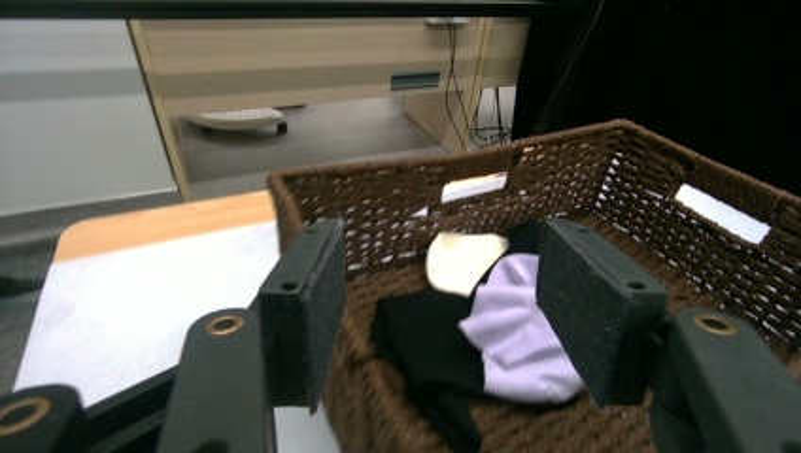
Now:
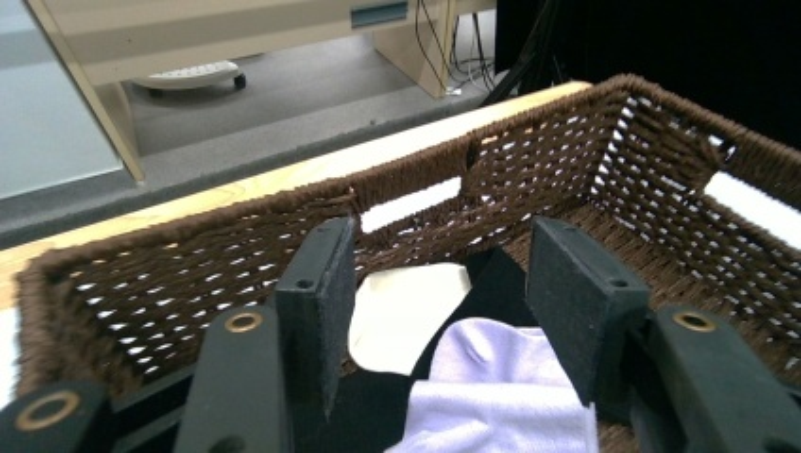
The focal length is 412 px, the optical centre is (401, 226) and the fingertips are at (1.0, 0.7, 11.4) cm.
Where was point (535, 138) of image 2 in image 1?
[558, 154]
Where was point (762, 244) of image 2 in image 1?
[713, 233]
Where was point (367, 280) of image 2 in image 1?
[439, 235]
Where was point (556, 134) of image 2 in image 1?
[572, 154]
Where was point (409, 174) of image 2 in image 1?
[476, 162]
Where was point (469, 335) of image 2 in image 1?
[513, 264]
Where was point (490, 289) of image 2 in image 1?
[526, 242]
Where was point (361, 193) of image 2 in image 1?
[447, 169]
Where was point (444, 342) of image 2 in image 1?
[496, 269]
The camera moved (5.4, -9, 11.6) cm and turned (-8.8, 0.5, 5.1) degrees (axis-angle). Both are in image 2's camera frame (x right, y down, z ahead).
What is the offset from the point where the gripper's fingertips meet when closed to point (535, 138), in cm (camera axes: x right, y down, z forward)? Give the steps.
In image 1: (558, 154)
Lens distortion: small
Without the rotation = (558, 154) rotated by (8.8, -0.5, -5.1) degrees = (550, 73)
Shift in y = 73 - 138 = -65 px
Pixels from centre = 73 - 226 = -153 px
Depth = (focal length × move down - pixels from centre × move ahead) / shift = (412 × (-9) - (-153) × 11.6) / (-65) = (-3708 - (-1774.8)) / (-65) = -1933.2 / (-65) = 29.7 cm
Right of the camera = (x - centre x) × depth / focal length = (535 - 401) × 29.7 / 412 = 9.7 cm
Down from the camera = (y - centre y) × depth / focal length = (138 - 226) × 29.7 / 412 = -6.3 cm
From the fingertips = (right, down, depth) - fingertips = (9.7, -6.3, 29.7) - (1.0, 0.7, 11.4) = (8.7, -7.0, 18.3) cm
Is that point where the fingertips would close? no
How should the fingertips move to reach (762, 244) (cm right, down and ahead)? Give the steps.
In image 1: (713, 233)
Lens distortion: small
Without the rotation = (713, 233) rotated by (8.8, -0.5, -5.1) degrees = (708, 142)
Shift in y = 142 - 244 = -102 px
Pixels from centre = 142 - 226 = -84 px
Depth = (focal length × move down - pixels from centre × move ahead) / shift = (412 × (-9) - (-84) × 11.6) / (-102) = (-3708 - (-974.4)) / (-102) = -2733.6 / (-102) = 26.8 cm
Right of the camera ≈ 23.8 cm
Down from the camera ≈ 1.2 cm
From the fingertips = (right, down, depth) - fingertips = (23.8, 1.2, 26.8) - (1.0, 0.7, 11.4) = (22.8, 0.5, 15.4) cm
Is that point where the fingertips would close? no
